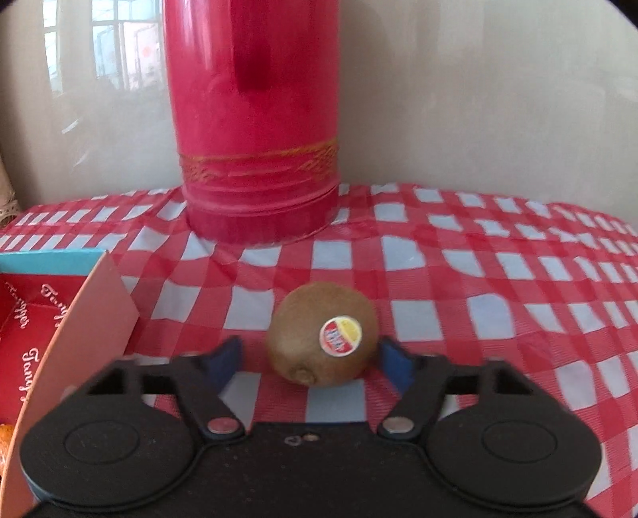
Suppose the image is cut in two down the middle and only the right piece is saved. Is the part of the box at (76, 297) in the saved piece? No.
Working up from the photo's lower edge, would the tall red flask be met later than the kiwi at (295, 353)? Yes.
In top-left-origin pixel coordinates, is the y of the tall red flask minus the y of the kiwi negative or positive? Negative.
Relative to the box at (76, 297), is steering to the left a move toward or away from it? Toward.
